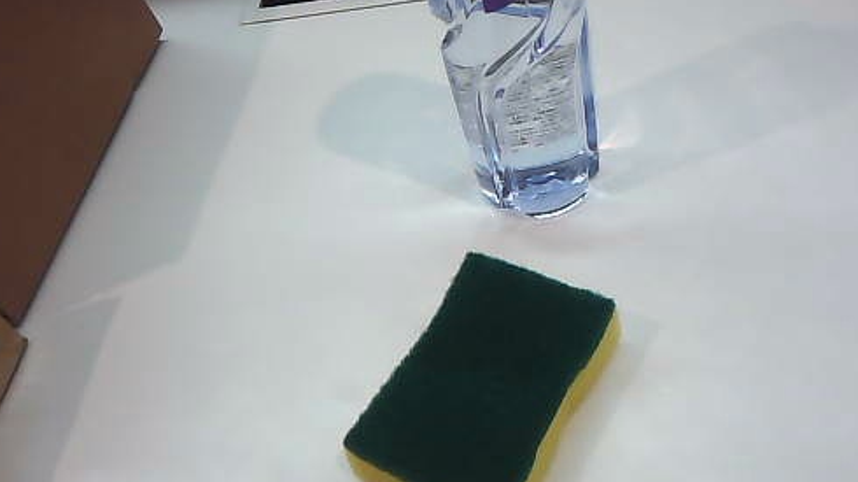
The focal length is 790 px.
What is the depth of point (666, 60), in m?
0.433
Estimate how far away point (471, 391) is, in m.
0.307
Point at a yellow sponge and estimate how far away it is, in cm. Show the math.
Position in the image: (485, 386)
Edge pixels: (410, 351), (563, 432)
Apparent size = √((563 − 410)² + (432 − 351)²) = 173 px
Actual size ≈ 6.8 cm
Depth = focal length × actual size / apparent size = 790 × 6.8 / 173 = 31.1 cm
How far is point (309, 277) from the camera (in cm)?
39.4
